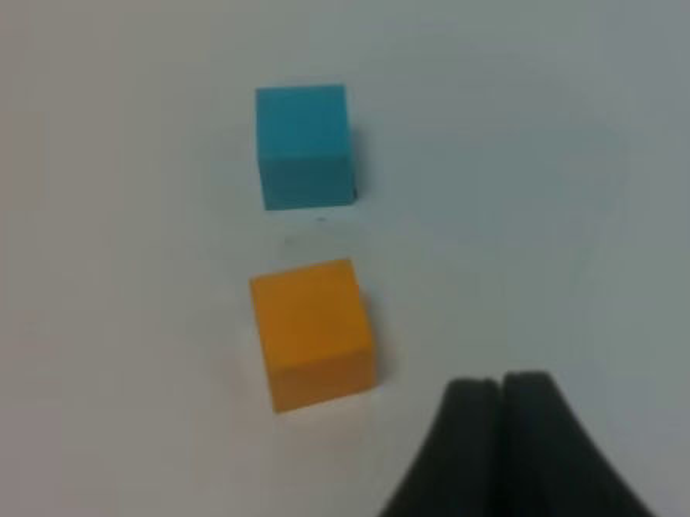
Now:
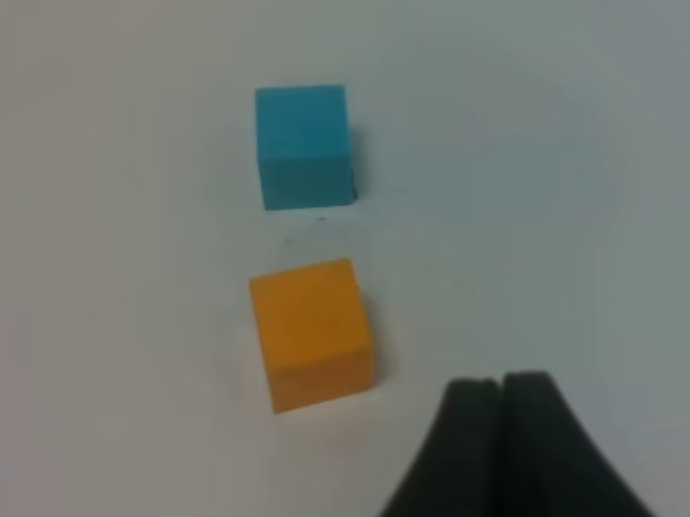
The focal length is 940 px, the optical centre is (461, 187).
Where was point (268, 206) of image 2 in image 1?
[268, 207]
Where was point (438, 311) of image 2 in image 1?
[438, 312]
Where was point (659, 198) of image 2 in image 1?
[660, 199]
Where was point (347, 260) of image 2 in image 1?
[347, 260]
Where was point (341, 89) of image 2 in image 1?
[341, 88]
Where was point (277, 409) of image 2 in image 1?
[278, 409]
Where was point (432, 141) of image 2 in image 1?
[432, 141]
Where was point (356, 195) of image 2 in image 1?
[357, 195]
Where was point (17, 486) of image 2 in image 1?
[16, 487]
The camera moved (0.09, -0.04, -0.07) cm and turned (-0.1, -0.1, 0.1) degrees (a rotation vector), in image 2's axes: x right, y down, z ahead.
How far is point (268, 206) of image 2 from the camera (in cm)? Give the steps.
In image 1: (268, 207)
Lens distortion: small
With the camera's turn undone = (268, 207) rotated by (0.1, 0.1, -0.1) degrees = (270, 206)
Parallax in x = 270 − 268 = 2 px, too small to triangulate
Depth ≈ 43.5 cm
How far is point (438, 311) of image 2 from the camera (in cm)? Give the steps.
In image 1: (438, 312)
Lens distortion: small
With the camera's turn undone = (438, 312) rotated by (0.1, 0.1, -0.1) degrees = (440, 310)
Parallax in x = 440 − 438 = 2 px, too small to triangulate
Depth ≈ 41.3 cm
